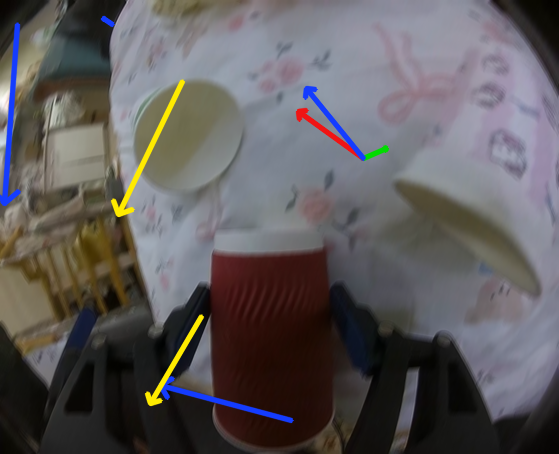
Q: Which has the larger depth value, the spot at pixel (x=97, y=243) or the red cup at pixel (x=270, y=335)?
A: the spot at pixel (x=97, y=243)
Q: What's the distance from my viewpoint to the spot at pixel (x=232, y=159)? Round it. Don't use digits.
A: six inches
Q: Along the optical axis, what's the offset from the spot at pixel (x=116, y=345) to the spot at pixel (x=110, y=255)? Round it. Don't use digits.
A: forty-five inches
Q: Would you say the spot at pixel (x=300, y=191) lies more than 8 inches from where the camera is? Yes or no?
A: no
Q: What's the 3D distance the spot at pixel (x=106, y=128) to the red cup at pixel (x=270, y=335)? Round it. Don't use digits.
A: one hundred ten inches
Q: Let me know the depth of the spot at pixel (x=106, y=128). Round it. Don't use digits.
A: sixty-eight inches
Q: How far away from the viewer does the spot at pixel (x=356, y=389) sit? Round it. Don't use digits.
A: five inches
